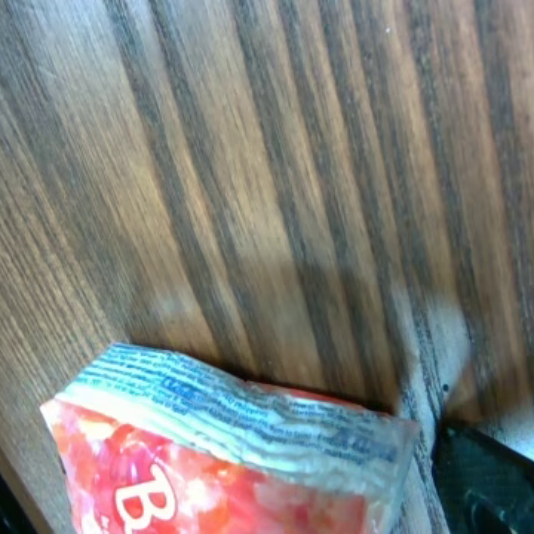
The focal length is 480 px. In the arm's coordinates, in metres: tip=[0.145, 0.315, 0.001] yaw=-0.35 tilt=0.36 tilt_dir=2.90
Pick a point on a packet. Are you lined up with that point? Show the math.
Packet: at (206, 453)
Going straight down, the gripper lands at: (206, 442)
Error right in the image: about 0.002 m
Error up in the image: about 0.005 m, after correcting for the viewing angle (in raw pixels, the point is below the landing spot)
Image right, in the arm's axes = (cos(yaw), sin(yaw)) = (cos(-0.35), sin(-0.35)) = (0.939, -0.343)
Image up, in the arm's axes = (-sin(yaw), cos(yaw)) = (0.343, 0.939)
Move = error right * image right + error up * image up = 0.002 * (0.939, -0.343) + 0.005 * (0.343, 0.939) = (0.004, 0.004) m
New position = tip + move = (0.145, 0.315) + (0.004, 0.004) = (0.149, 0.319) m
Length of the move = sqrt(0.004^2 + 0.004^2) = 0.006 m
Lined up (within 0.02 m)? 0.006 < 0.02, so yes
